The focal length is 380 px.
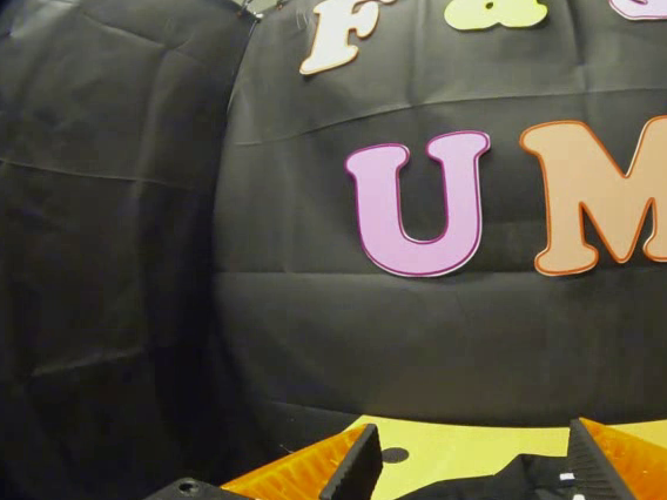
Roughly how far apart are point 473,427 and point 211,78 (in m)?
1.12

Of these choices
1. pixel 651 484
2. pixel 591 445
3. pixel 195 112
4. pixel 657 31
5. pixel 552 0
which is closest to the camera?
pixel 651 484

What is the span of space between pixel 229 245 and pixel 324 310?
323 millimetres

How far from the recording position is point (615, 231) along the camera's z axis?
44.1 centimetres

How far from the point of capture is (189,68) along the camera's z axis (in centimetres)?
81.4

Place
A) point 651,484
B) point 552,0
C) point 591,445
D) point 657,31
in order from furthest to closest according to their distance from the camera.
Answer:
point 552,0, point 657,31, point 591,445, point 651,484

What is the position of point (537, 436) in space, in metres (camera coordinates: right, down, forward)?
(0.312, 0.369, 0.487)

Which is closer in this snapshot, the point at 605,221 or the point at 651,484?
the point at 651,484

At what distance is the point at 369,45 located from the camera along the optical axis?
74.9 centimetres

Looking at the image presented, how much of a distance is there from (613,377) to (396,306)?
41.4 cm

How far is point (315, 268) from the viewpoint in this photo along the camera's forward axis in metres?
0.77

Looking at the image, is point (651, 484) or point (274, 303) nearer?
point (651, 484)

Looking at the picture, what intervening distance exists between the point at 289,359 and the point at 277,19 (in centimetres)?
109.0

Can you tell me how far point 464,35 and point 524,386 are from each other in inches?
31.01

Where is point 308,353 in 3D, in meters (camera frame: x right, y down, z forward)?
(-0.067, 0.250, 0.783)

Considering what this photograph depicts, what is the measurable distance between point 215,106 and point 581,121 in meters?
0.89

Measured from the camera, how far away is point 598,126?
45.3 cm

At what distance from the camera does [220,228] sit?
3.043ft

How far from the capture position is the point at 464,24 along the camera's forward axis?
2.005 feet

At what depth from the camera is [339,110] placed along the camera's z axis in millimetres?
774

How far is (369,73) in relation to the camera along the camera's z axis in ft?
2.42

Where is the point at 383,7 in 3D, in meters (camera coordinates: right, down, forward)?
(0.055, -0.675, 0.740)

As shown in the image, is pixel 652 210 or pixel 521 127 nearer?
pixel 652 210
